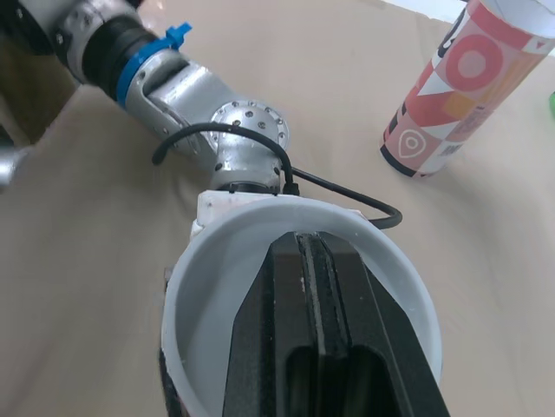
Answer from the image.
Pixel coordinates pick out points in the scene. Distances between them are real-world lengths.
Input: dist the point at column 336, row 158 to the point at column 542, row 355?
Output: approx 0.222 metres
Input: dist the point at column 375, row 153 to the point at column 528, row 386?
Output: approx 0.218 metres
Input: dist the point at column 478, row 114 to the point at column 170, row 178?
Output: approx 0.247 metres
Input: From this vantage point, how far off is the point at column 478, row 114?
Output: Somewhere near 0.265 metres.
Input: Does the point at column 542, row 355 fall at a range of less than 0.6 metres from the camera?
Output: yep
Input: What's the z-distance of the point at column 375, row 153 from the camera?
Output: 0.330 metres or so.
